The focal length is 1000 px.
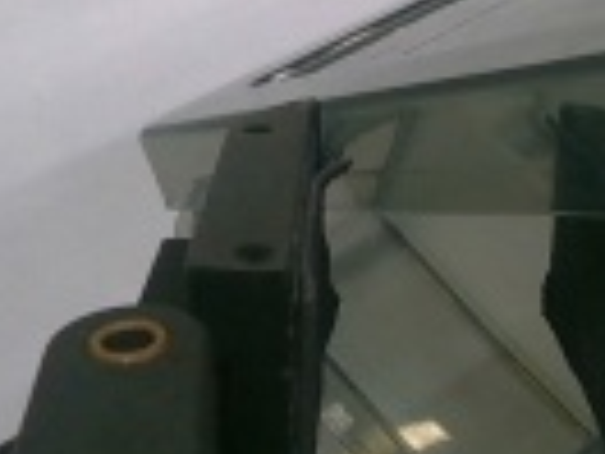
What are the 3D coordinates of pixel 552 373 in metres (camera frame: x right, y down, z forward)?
(0.047, 0.027, 0.187)

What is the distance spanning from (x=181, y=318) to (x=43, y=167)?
0.442ft

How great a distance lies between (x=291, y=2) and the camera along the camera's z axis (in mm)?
239

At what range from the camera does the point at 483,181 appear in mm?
97

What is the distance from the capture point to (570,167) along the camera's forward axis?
0.293 feet

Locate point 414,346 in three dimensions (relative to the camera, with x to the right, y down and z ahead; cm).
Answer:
(2.1, 2.2, 18.9)

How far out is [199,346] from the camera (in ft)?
0.24

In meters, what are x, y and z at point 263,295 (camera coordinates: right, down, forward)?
(-0.003, 0.005, 0.078)

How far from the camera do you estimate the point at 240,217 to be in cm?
8.6

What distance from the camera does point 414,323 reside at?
0.19m

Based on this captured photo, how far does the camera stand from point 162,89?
0.22m

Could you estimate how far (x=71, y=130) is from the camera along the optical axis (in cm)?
20.8

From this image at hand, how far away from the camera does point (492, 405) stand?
0.599ft
